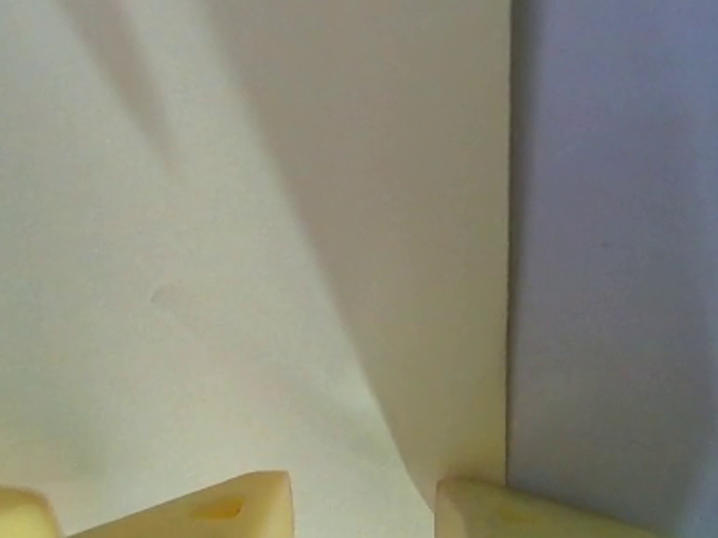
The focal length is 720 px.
In camera coordinates, the spot at (41, 526) has a depth of 12.0 centimetres.
The distance between the lens and the spot at (433, 202) is 7.3 centimetres.
The estimated depth of the spot at (244, 114) from the camera is 8.4 centimetres.
